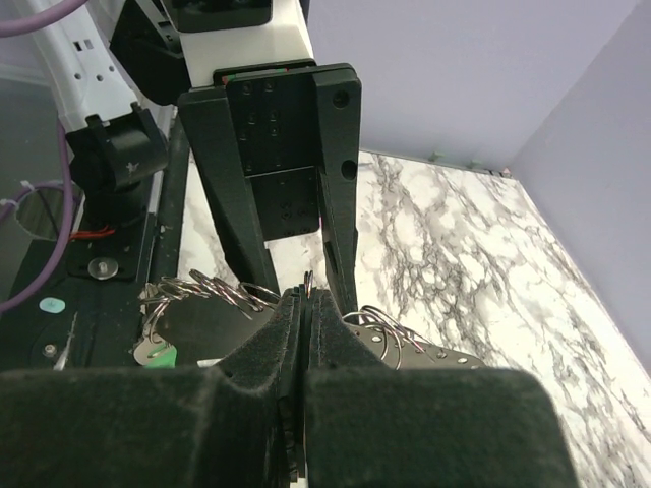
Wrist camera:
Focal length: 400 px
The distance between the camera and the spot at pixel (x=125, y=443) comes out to 3 cm.
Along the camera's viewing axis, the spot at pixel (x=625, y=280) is 68 cm out.
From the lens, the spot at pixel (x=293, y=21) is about 17 cm away.
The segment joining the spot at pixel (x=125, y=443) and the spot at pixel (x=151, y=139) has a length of 44 cm.
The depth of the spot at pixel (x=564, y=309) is 66 cm.
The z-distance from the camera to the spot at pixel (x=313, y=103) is 18 cm.
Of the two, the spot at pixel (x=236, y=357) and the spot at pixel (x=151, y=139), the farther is the spot at pixel (x=151, y=139).
